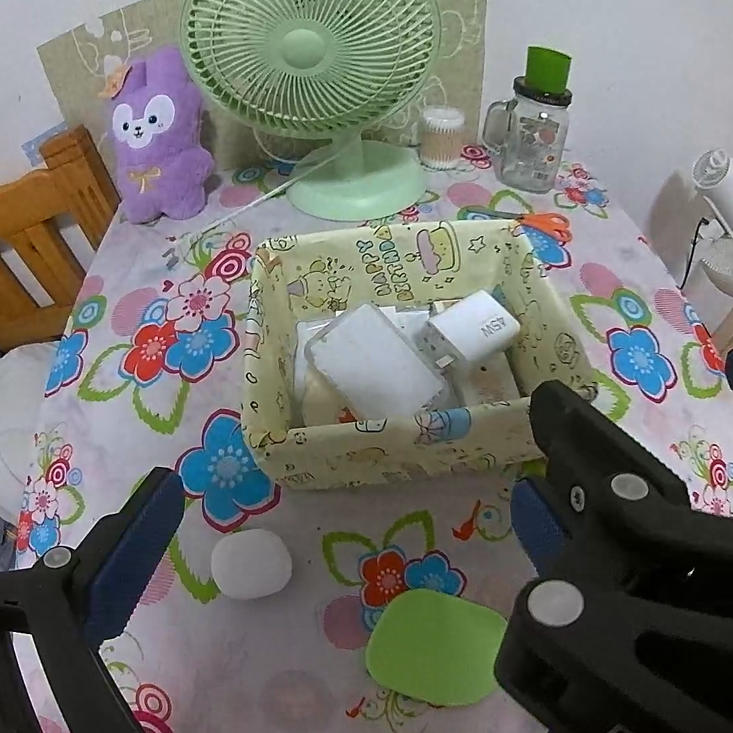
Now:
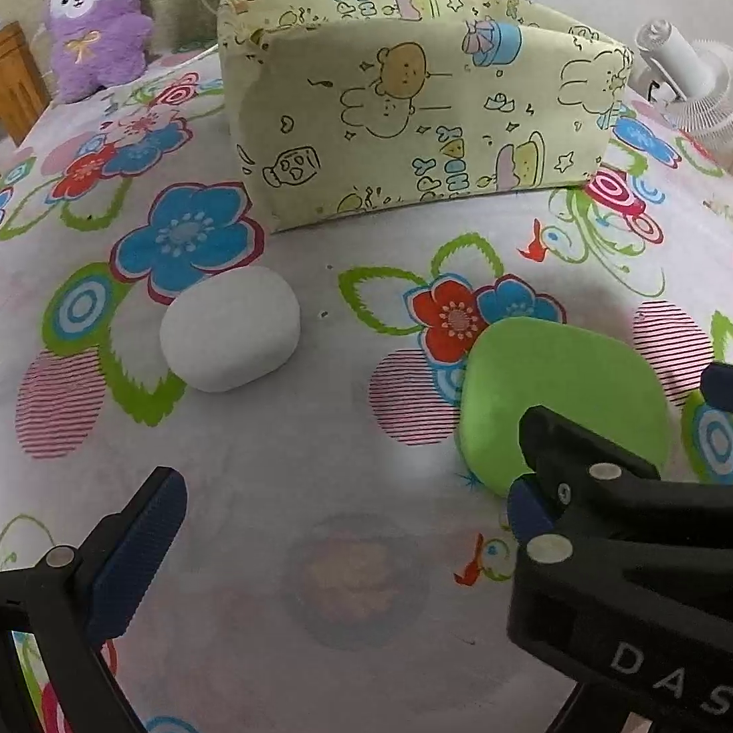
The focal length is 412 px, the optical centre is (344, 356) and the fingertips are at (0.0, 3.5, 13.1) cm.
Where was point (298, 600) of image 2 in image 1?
[268, 705]
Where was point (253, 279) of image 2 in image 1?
[266, 542]
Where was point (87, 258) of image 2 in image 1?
[157, 460]
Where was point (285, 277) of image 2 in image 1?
[285, 539]
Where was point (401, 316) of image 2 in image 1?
[354, 573]
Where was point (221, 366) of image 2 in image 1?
[244, 587]
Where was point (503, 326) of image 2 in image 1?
[414, 593]
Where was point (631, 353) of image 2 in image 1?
[500, 620]
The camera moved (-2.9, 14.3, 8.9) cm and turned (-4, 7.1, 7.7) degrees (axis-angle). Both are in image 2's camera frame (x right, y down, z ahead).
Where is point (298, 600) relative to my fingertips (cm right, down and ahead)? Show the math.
Match in image 1: (268, 705)
Lens distortion: too large to triangulate
Depth ≈ 11.5 cm
Right of the camera ≈ -1.5 cm
Down from the camera ≈ 7.9 cm
From the fingertips = (right, down, depth) − fingertips = (-1.5, 7.9, 11.5) − (0.0, 3.5, 13.1) = (-1.5, 4.4, -1.6) cm
Is that point where the fingertips would close? no
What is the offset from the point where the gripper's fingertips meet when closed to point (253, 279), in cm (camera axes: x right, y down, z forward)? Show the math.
Match in image 1: (266, 542)
Lens distortion: too large to triangulate
Depth ≈ 15.7 cm
Right of the camera = (x − centre x) × depth / focal length = (253 − 344) × 15.7 / 412 = -3.5 cm
Down from the camera = (y − centre y) × depth / focal length = (279 − 356) × 15.7 / 412 = -2.9 cm
From the fingertips = (right, down, depth) − fingertips = (-3.5, -2.9, 15.7) − (0.0, 3.5, 13.1) = (-3.5, -6.4, 2.6) cm
Is that point where the fingertips would close? no
